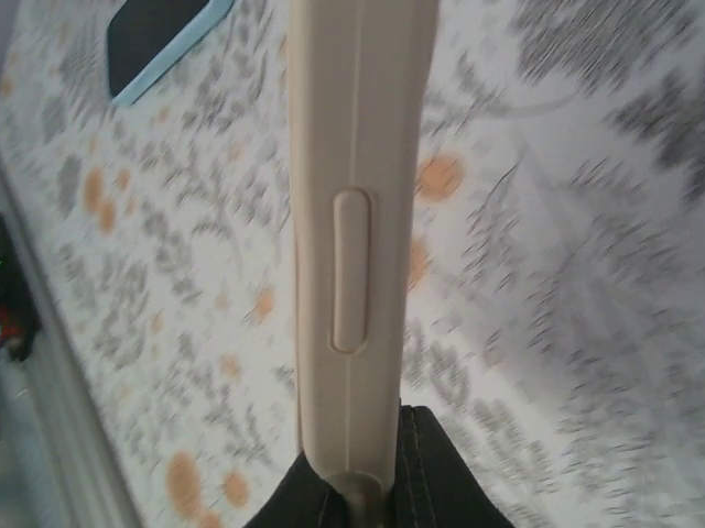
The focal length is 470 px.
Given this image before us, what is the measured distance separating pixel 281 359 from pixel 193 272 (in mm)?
97

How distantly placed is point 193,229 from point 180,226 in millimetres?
17

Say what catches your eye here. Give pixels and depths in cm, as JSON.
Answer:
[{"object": "case", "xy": [358, 165], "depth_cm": 5.1}]

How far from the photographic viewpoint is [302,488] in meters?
0.062

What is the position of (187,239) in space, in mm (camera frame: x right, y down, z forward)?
(-107, -16, 312)

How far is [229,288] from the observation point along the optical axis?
0.916 ft

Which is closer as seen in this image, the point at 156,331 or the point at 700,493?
the point at 700,493

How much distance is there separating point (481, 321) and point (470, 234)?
0.033 meters

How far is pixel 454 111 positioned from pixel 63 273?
413mm

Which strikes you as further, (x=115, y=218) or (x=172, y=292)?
(x=115, y=218)

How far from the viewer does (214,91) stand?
30.1 cm

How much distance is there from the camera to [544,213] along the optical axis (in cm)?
16.3

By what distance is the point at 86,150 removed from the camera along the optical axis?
430 millimetres

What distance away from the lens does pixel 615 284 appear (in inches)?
5.79

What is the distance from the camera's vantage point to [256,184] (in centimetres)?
26.8

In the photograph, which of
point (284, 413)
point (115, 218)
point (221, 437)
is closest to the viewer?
point (284, 413)

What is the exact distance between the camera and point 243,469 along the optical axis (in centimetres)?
26.1

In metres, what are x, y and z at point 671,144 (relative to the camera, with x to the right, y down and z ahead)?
(0.097, -0.036, 0.139)
